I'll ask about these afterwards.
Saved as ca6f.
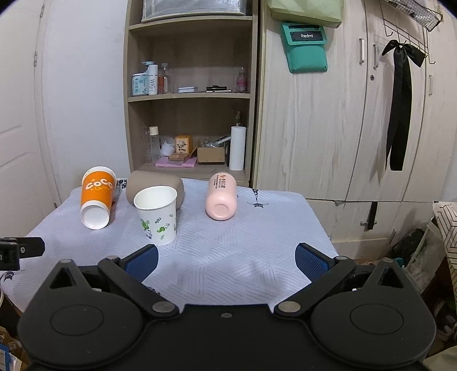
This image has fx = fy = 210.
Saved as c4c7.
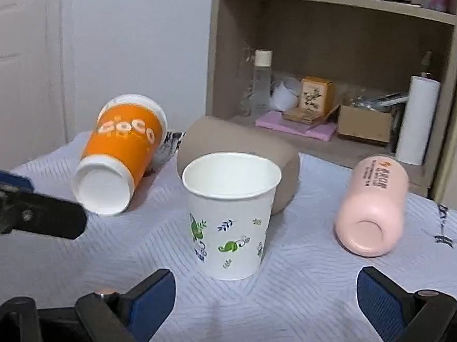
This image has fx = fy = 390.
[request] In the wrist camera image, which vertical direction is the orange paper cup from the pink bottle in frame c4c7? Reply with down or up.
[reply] up
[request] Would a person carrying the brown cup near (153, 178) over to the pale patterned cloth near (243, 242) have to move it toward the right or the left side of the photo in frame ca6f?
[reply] right
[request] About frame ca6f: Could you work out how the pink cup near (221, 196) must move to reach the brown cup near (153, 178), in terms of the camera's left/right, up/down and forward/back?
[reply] left by 131 millimetres, up by 35 millimetres and forward by 9 millimetres
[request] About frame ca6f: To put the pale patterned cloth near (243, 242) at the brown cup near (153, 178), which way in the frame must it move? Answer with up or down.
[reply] up
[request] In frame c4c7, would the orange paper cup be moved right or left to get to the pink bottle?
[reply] right
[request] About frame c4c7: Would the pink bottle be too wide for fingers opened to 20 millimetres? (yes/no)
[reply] yes
